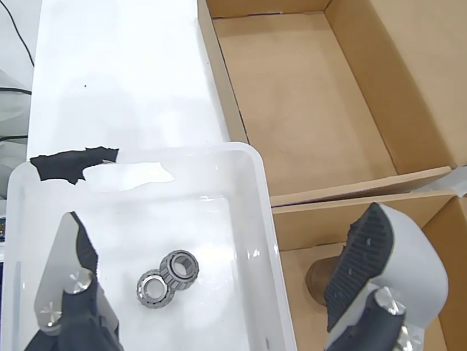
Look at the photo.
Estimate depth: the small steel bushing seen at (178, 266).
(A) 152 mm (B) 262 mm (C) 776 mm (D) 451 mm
B

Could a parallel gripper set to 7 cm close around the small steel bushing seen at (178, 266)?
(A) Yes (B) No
A

